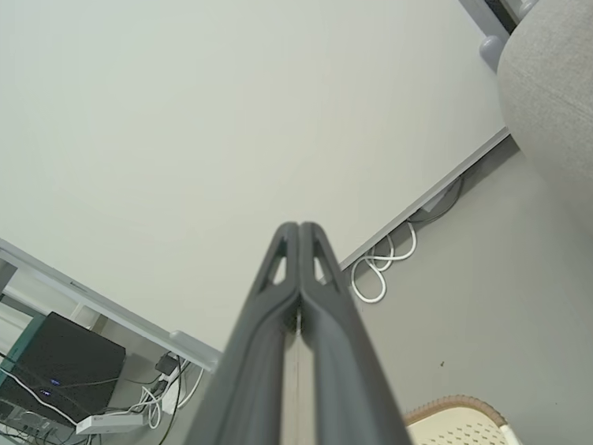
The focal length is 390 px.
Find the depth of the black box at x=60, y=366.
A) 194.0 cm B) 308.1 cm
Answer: A
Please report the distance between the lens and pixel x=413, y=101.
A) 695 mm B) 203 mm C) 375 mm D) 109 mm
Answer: A
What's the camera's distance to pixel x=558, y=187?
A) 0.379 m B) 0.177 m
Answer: A
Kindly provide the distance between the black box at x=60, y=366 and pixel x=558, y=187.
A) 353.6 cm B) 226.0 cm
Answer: B
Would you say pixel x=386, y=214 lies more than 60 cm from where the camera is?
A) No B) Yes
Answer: B
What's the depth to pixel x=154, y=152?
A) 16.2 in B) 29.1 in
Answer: B
